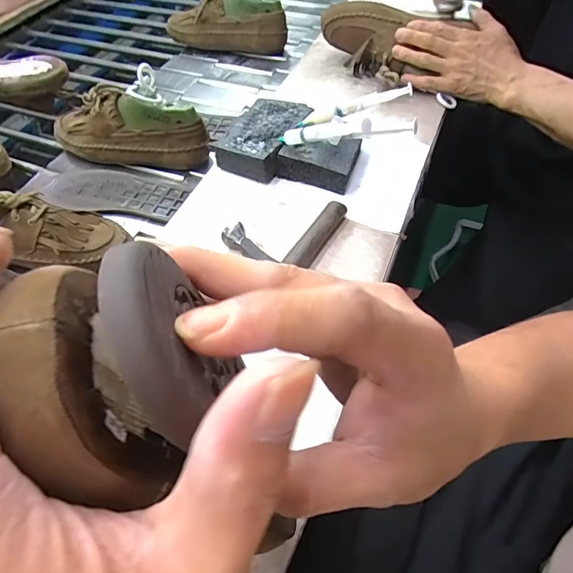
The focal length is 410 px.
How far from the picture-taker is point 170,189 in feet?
1.905

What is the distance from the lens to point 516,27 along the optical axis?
2.748 feet

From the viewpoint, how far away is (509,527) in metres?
0.356

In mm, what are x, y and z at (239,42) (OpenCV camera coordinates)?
(-94, -485, 819)

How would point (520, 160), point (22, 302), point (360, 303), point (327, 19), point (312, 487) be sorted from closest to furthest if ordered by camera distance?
point (22, 302), point (360, 303), point (312, 487), point (327, 19), point (520, 160)

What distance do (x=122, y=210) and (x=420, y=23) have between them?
48.8cm

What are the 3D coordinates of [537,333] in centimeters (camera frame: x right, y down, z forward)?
(16.7, 3.1, 27.4)

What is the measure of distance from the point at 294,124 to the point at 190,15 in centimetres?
48.0

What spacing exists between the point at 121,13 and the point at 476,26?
0.856 metres

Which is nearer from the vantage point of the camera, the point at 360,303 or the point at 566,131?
the point at 360,303

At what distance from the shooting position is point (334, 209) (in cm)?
45.1

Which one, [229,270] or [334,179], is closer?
[229,270]

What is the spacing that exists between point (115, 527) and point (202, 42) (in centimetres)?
93.5

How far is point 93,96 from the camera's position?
60.6 centimetres

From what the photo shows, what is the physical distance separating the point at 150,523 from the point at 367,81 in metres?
0.673

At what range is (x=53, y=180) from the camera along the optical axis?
0.609m

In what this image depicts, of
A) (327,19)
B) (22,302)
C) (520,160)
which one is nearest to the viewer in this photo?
(22,302)

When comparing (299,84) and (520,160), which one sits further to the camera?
(520,160)

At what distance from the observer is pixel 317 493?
0.478 feet

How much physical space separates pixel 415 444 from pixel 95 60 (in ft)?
3.238

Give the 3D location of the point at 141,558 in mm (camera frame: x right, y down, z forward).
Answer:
(-32, 60, 92)

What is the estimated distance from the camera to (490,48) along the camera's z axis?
55.9 centimetres

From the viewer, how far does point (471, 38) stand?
22.29 inches
